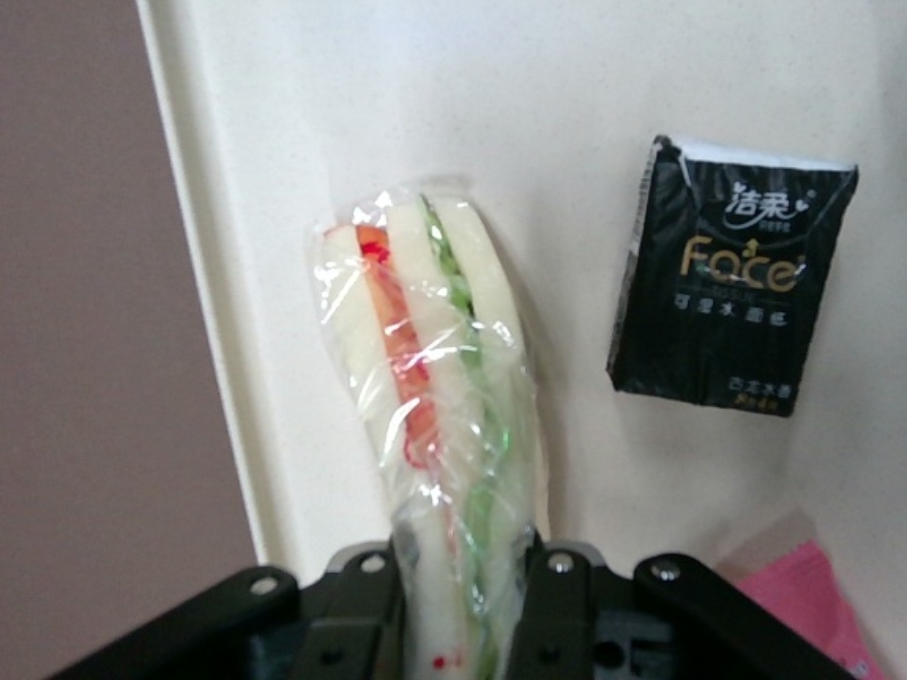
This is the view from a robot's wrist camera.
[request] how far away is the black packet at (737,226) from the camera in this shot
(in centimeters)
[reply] Maybe 15.8 cm.
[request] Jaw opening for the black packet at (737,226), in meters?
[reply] 0.052 m, roughly.
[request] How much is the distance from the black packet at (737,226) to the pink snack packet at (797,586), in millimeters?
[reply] roughly 124 mm
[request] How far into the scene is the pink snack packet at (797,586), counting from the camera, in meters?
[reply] Close to 0.197 m.
